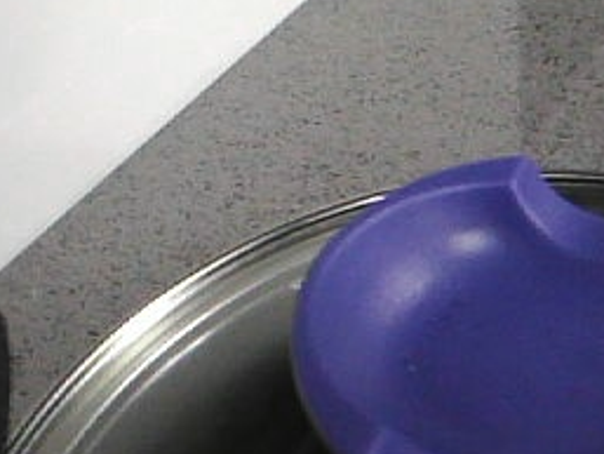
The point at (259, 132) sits 50 centimetres from the camera.
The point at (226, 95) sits 53 centimetres from the camera.
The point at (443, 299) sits 15 centimetres from the camera.
